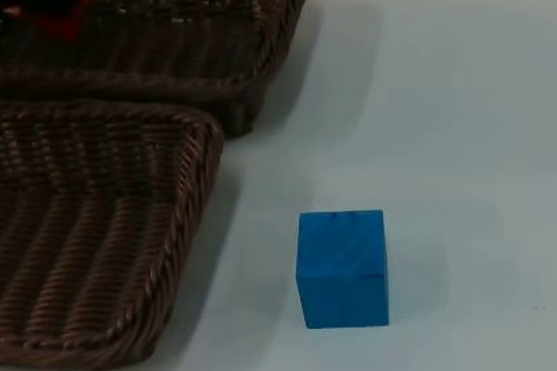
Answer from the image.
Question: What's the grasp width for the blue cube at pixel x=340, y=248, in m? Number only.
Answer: 0.049

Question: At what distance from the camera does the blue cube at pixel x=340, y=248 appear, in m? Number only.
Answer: 0.461

